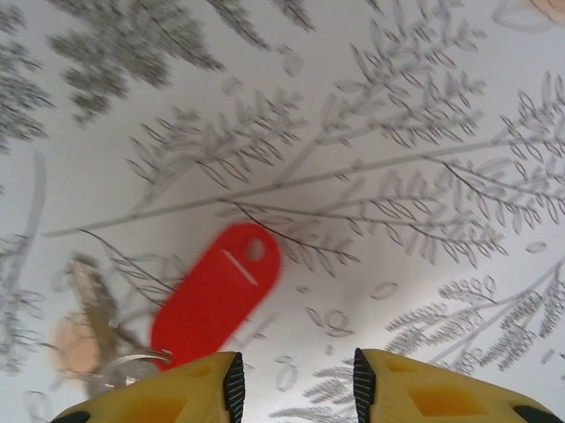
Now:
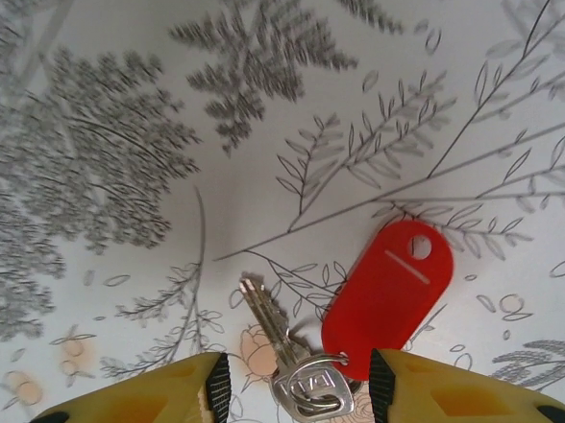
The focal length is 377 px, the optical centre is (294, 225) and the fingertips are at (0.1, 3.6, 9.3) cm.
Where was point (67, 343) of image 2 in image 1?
out of view
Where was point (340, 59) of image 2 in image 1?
[207, 60]
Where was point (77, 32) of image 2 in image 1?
out of view
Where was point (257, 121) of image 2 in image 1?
[116, 99]
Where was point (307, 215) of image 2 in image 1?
[154, 203]
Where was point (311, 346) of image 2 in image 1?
[138, 342]
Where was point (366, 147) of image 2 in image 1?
[221, 147]
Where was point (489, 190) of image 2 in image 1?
[326, 209]
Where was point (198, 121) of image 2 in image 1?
[53, 85]
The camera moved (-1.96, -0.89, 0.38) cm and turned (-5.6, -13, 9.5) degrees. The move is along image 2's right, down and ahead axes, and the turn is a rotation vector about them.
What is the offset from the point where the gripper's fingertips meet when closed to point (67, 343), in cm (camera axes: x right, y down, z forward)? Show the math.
In image 1: out of view, so can't triangulate
Estimated depth ≈ 12.8 cm
Right of the camera = (x − centre x) × depth / focal length = (67 − 294) × 12.8 / 377 = -7.7 cm
Down from the camera = (y − centre y) × depth / focal length = (343 − 225) × 12.8 / 377 = 4.0 cm
From the fingertips = (right, down, depth) − fingertips = (-7.7, 4.0, 12.8) − (0.1, 3.6, 9.3) = (-7.8, 0.4, 3.5) cm
Between the fingers? no
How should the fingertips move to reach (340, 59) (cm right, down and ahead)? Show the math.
In image 1: (207, 60)
Lens distortion: small
Corrected for the turn = (207, 60) rotated by (5.6, 13, -9.5) degrees = (263, 31)
Shift in x = 263 − 340 = -77 px
Pixels from centre = 263 − 294 = -31 px
Depth = (focal length × move right − pixels from centre × move ahead) / shift = (377 × (-1.96) − (-31) × 0.38) / (-77) = (-738.92 − (-11.78)) / (-77) = -727.14 / (-77) = 9.4 cm
Right of the camera = (x − centre x) × depth / focal length = (340 − 294) × 9.4 / 377 = 1.1 cm
Down from the camera = (y − centre y) × depth / focal length = (59 − 225) × 9.4 / 377 = -4.1 cm
From the fingertips = (right, down, depth) − fingertips = (1.1, -4.1, 9.4) − (0.1, 3.6, 9.3) = (1.0, -7.7, 0.1) cm
Between the fingers? no
